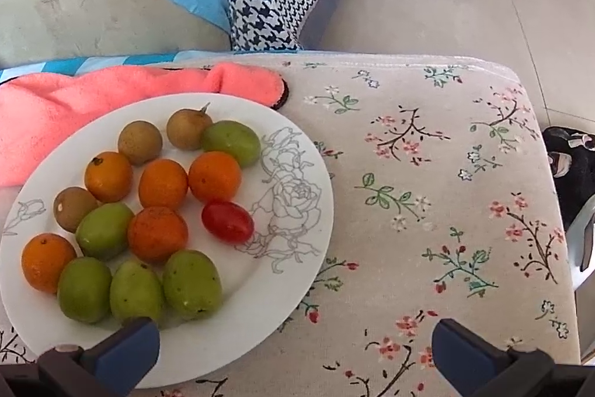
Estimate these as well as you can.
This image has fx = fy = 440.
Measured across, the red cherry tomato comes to 3 cm.
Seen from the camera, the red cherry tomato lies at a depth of 22 cm.
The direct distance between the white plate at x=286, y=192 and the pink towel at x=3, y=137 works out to 23 cm.
